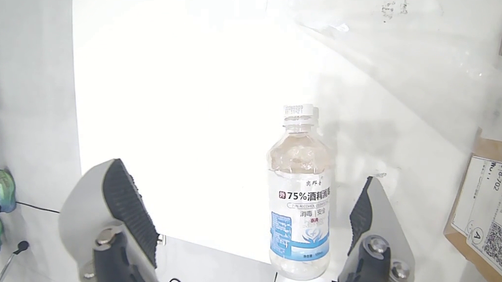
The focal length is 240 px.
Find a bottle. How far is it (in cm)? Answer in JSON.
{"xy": [300, 160], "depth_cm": 21.9}
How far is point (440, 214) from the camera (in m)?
0.244
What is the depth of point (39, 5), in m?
1.046
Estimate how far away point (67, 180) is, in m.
1.240
